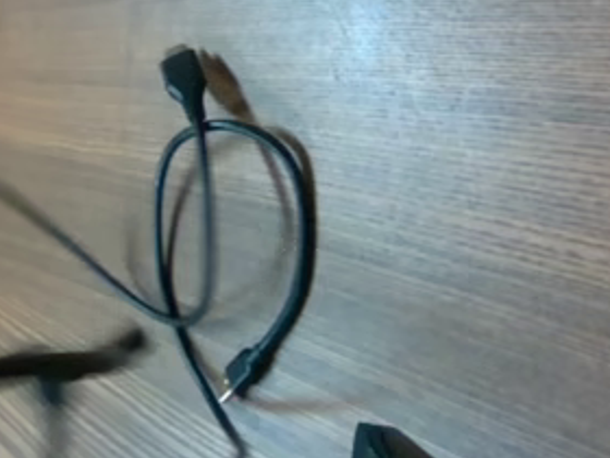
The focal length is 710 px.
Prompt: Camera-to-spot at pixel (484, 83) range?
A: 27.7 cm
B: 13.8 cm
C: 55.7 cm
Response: A

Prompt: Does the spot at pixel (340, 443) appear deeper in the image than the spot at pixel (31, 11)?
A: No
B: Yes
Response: A

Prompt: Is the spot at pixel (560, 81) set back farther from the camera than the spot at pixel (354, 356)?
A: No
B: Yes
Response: A

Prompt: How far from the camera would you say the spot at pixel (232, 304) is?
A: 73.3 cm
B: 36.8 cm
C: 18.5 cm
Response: B

